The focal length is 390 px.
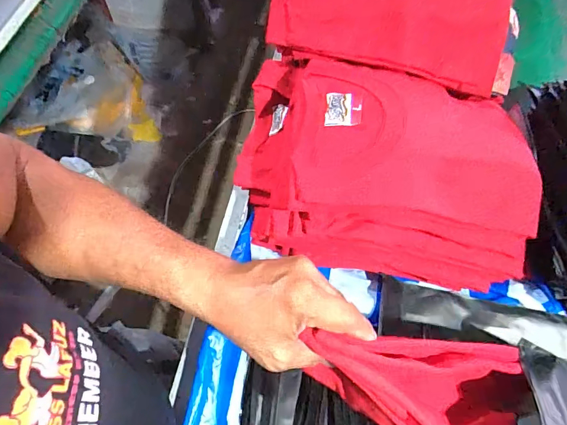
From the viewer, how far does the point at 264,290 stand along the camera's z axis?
30.0 centimetres

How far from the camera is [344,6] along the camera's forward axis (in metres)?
0.46

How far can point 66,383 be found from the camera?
0.23 m

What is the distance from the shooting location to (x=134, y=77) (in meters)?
1.63

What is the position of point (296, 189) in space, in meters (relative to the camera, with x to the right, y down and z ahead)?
(0.014, -0.024, 0.409)

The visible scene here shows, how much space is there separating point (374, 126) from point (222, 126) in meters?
1.46

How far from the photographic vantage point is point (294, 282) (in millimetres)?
294

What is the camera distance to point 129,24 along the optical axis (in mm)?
2012

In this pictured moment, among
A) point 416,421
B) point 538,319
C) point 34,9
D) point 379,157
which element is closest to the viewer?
point 416,421

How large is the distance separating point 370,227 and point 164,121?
1.51 m

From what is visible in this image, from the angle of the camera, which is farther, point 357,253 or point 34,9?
point 34,9

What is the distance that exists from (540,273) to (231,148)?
1375 mm

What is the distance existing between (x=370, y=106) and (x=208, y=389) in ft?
1.16

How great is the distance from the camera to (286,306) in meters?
0.29

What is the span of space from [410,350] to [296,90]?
327mm

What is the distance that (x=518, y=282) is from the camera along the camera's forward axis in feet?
1.59

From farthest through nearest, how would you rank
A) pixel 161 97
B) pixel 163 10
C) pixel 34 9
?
pixel 163 10
pixel 161 97
pixel 34 9

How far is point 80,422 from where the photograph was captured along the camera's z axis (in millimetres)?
241

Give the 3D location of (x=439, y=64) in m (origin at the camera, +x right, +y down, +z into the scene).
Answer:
(0.192, -0.182, 0.480)

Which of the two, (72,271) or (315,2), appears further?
(315,2)

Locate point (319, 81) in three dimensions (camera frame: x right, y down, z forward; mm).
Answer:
(43, -156, 464)

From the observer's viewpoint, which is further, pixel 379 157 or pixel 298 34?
pixel 298 34

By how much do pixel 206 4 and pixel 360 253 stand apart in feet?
6.00
